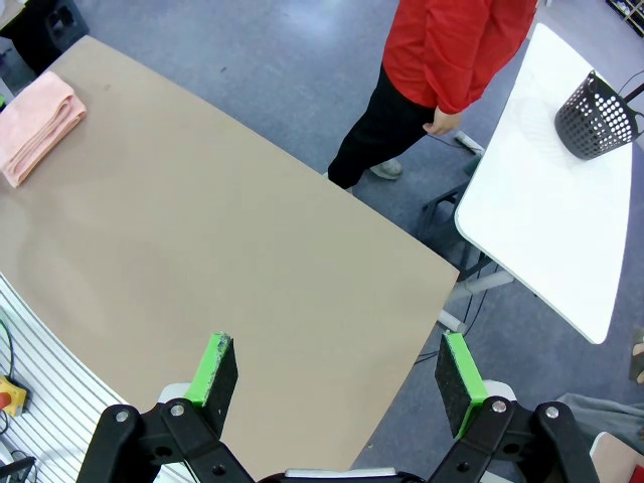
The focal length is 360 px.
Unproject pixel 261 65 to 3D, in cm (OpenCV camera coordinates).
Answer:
(-35.6, -103.9, 187.9)

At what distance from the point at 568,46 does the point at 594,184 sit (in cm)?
73.9

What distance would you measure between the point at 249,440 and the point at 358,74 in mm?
1983

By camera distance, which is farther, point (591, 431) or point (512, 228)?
point (591, 431)

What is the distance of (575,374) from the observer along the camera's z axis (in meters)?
1.657

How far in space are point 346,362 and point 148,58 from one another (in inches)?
81.52

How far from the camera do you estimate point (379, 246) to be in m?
0.744

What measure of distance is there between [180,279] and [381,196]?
4.274 feet

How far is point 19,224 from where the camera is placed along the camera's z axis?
61.0 centimetres

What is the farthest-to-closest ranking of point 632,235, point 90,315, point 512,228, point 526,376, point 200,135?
point 632,235 > point 526,376 > point 512,228 > point 200,135 > point 90,315

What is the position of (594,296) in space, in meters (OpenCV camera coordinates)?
(0.779, 0.139, 0.836)

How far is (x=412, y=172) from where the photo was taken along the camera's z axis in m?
1.861

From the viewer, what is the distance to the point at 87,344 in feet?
1.910

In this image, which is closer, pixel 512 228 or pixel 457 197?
pixel 512 228

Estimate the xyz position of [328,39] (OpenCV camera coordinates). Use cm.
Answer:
(3.2, -130.8, 202.9)

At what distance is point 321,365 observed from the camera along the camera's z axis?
657mm

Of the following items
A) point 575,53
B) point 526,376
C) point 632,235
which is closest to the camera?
point 575,53

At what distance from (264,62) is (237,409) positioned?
1878 mm

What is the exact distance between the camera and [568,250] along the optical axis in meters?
0.854

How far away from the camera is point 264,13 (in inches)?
79.43

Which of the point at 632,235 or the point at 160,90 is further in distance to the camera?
the point at 632,235

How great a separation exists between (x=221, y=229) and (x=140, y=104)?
1.261 feet

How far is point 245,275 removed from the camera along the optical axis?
0.678 metres
